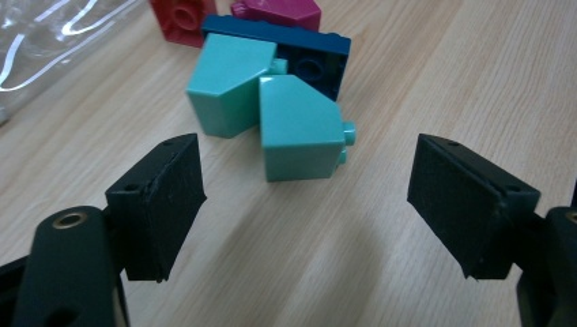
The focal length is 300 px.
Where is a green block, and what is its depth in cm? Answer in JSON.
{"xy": [306, 136], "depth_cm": 10.3}
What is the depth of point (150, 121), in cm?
14.1
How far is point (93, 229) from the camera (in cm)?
6.2
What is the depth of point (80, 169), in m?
0.129
